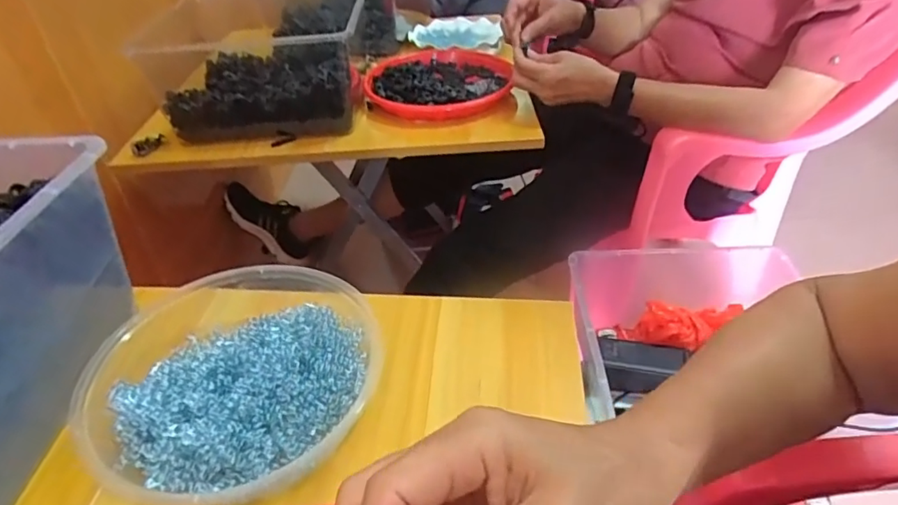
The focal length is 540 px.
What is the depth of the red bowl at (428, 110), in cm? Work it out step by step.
Opposite edges: (363, 87), (511, 81)
True size ≈ 23.6 cm
Size in pixels = √((511 − 363)² + (87 − 81)²) = 148 px
Depth = focal length × true size / size in pixels = 540 × 23.6 / 148 = 86.1 cm
